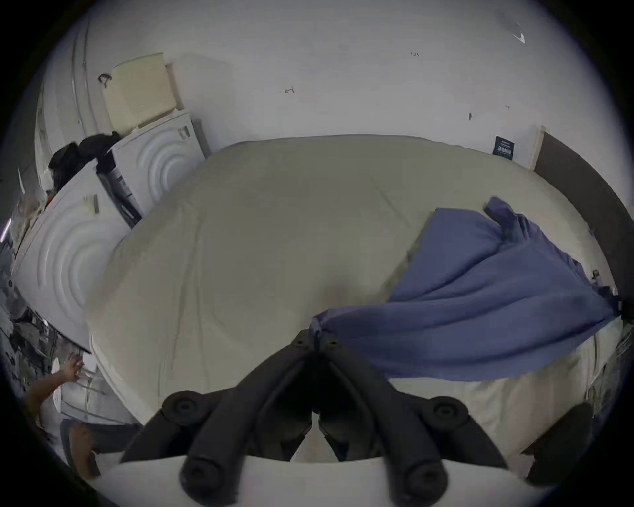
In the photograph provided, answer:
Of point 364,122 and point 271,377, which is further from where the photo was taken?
point 364,122

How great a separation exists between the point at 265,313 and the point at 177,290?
19.3 centimetres

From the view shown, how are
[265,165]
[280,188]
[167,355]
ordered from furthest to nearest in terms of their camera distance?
1. [265,165]
2. [280,188]
3. [167,355]

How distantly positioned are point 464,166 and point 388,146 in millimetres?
310

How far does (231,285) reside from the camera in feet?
0.900

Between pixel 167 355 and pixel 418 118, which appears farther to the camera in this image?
pixel 418 118

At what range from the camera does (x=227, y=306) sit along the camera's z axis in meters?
0.251

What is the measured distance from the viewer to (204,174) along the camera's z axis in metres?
0.648

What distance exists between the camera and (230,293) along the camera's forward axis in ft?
0.870

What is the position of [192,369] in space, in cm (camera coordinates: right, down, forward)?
(-17.4, 16.1, 19.0)

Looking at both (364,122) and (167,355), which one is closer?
(167,355)

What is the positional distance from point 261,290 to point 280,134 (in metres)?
1.003

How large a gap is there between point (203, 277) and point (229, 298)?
0.264 feet

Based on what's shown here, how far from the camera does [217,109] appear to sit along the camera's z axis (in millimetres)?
812

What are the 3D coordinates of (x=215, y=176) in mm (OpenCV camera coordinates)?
(-383, -291, 597)

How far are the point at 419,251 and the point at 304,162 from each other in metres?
0.463

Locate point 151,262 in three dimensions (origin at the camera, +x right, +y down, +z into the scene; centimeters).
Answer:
(-40.1, 2.1, 33.7)

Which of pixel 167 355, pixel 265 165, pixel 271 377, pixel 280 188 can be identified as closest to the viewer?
pixel 271 377

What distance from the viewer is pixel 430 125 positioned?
2.375 ft

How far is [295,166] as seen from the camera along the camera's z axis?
539mm

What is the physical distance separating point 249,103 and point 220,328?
44.85 inches

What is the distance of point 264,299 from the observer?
254 mm

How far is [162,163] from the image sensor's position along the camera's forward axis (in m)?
0.651
